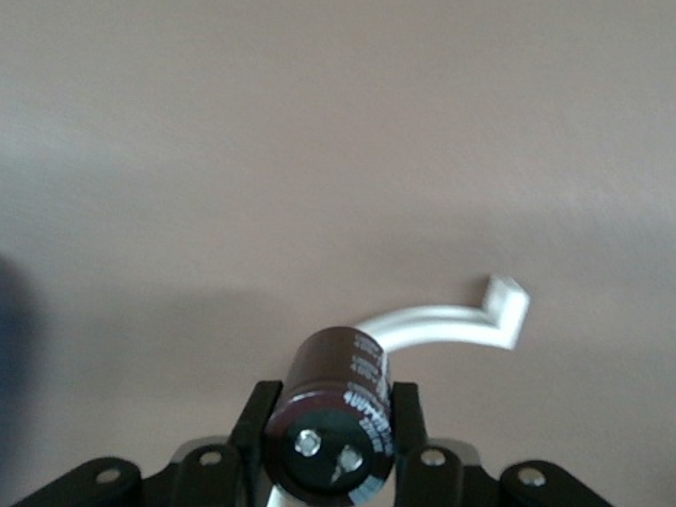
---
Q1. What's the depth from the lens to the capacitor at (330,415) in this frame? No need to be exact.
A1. roughly 13 centimetres

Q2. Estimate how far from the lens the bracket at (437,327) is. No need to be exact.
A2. roughly 24 centimetres

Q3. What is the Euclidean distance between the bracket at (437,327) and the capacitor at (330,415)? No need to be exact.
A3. roughly 12 centimetres

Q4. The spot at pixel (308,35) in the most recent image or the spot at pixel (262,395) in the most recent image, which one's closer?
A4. the spot at pixel (262,395) in the most recent image

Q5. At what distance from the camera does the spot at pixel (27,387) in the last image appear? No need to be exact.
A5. roughly 26 centimetres

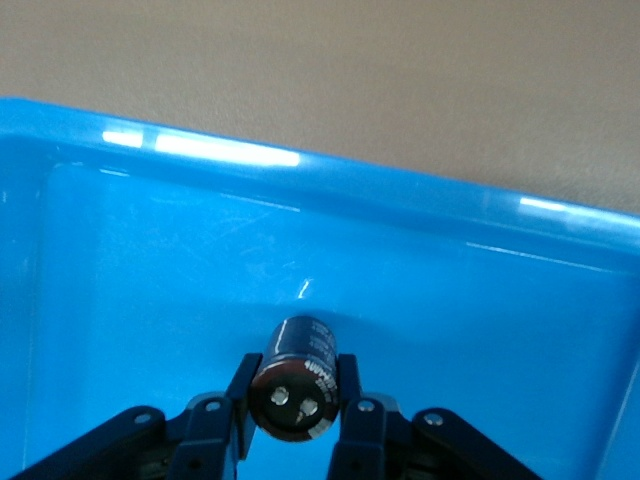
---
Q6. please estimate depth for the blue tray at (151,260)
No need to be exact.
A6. roughly 19 centimetres

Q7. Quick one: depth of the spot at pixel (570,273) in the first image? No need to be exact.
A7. roughly 26 centimetres

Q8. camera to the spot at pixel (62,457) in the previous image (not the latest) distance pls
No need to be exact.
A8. roughly 26 centimetres

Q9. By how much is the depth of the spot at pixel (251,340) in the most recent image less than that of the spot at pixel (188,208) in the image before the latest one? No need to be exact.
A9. 6 centimetres

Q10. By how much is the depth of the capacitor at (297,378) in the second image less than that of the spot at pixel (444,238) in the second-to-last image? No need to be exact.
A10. 13 centimetres

